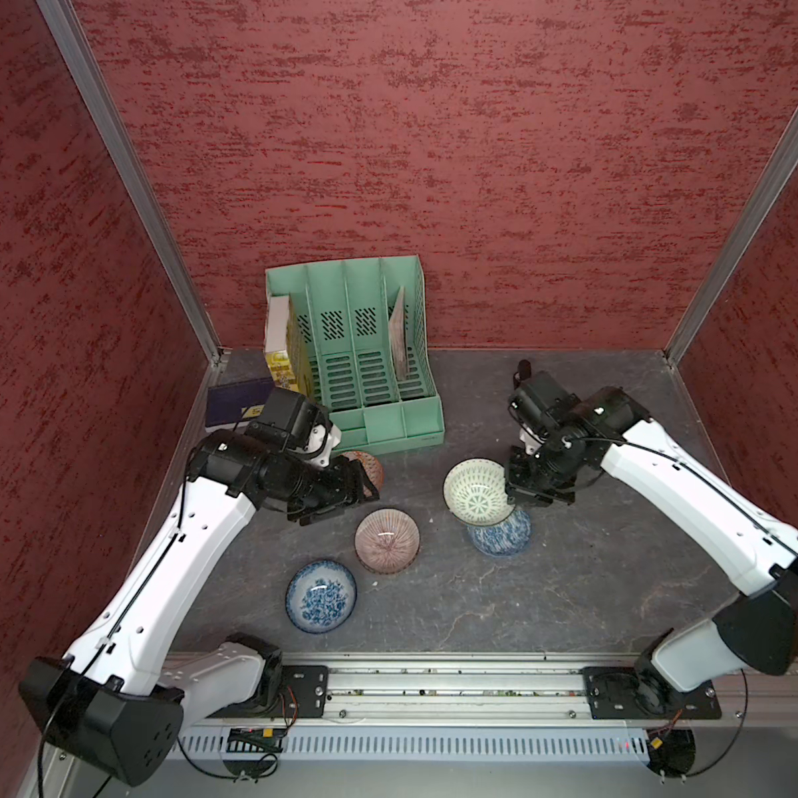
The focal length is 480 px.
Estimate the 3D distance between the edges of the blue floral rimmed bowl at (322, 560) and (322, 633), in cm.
11.6
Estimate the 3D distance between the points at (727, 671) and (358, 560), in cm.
53.7
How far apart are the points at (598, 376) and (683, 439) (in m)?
0.238
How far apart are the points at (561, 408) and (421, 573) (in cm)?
45.4
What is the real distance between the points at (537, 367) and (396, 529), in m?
0.566
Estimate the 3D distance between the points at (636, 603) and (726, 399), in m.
0.516
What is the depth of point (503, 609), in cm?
84.0
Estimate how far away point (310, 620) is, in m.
0.809
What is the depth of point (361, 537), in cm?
86.1
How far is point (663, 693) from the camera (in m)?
0.661
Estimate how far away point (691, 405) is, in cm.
119.8
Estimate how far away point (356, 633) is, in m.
0.812
